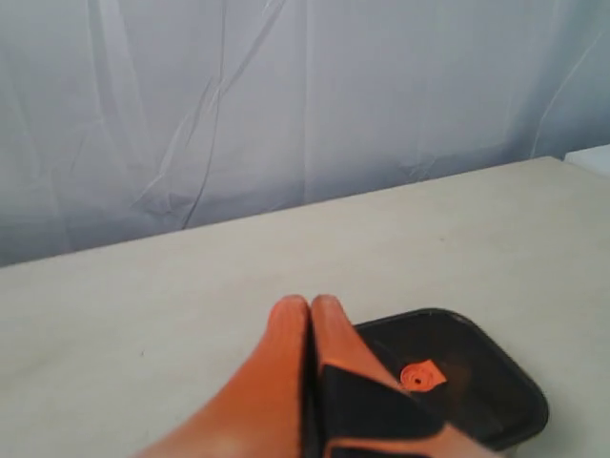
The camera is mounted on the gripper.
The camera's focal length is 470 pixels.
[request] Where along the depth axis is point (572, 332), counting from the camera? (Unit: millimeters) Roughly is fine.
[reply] 566 millimeters.
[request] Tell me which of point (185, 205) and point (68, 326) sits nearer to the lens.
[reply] Point (68, 326).
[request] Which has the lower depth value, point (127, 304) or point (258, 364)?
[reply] Point (258, 364).
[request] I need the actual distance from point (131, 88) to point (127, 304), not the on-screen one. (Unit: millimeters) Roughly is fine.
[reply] 302 millimeters.
